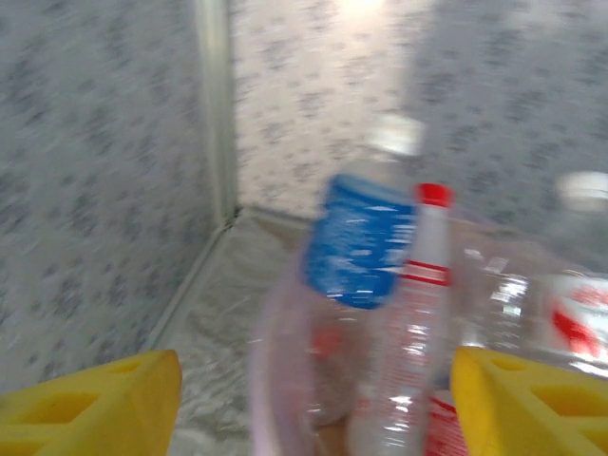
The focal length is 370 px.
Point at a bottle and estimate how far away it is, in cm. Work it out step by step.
Pixel: (366, 223)
Edges: (313, 369), (403, 118)
Apparent span = sqrt((403 - 313)^2 + (369 - 118)^2) = 267 px
Real span: about 16.8 cm
Distance from the camera = focal length * real span / apparent span = 370 * 16.8 / 267 = 23.3 cm
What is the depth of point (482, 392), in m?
0.08
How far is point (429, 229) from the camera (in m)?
0.27
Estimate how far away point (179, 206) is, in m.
0.57
